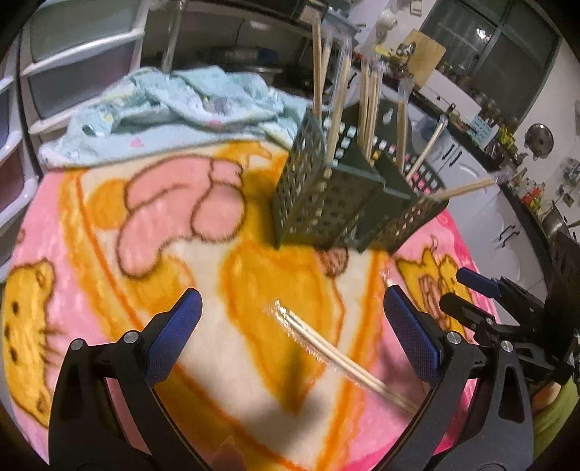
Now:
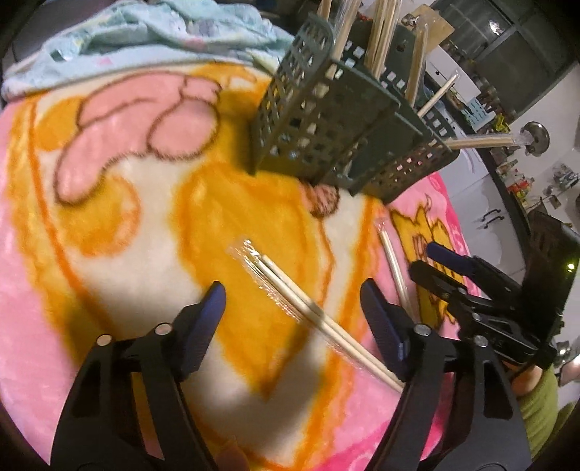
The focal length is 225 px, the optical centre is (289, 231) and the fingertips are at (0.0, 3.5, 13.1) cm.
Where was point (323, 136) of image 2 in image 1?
[328, 216]
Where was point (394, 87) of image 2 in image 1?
[386, 154]
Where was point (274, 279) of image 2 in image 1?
[298, 328]
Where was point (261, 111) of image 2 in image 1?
[278, 194]
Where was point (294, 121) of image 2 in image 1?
[304, 208]
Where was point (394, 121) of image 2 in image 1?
[384, 195]
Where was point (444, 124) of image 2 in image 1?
[434, 176]
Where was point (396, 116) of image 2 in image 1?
[384, 191]
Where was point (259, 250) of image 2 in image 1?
[286, 308]
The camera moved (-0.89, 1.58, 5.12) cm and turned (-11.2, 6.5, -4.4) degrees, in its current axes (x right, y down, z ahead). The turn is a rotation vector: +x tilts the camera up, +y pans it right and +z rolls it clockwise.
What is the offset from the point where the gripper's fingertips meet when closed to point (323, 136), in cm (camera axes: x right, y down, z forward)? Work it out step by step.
Same point in image 1: (328, 216)
Lens distortion: too large to triangulate
Depth: about 14.6 cm
Right of the camera: about 2.4 cm
Down from the camera: about -6.7 cm
From the fingertips = (right, down, depth) - fingertips = (2.4, -6.7, 14.6) - (0.0, 3.5, 13.1) = (2.4, -10.2, 1.5) cm
Is that point where the fingertips would close? no
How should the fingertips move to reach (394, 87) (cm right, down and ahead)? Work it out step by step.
Same point in image 1: (386, 154)
Lens distortion: too large to triangulate
Depth: about 16.9 cm
Right of the camera: about 10.3 cm
Down from the camera: about -14.1 cm
From the fingertips = (right, down, depth) - fingertips = (10.3, -14.1, 16.9) - (0.0, 3.5, 13.1) = (10.3, -17.6, 3.8) cm
Is that point where the fingertips would close? no
